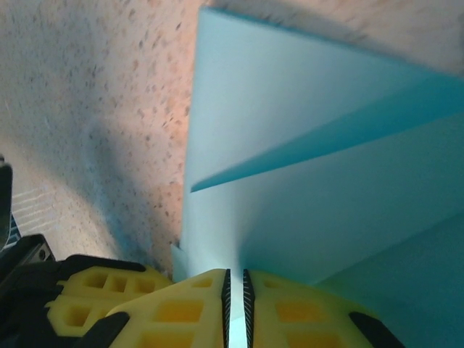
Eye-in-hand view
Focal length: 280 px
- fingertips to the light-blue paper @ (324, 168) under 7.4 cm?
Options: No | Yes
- Yes
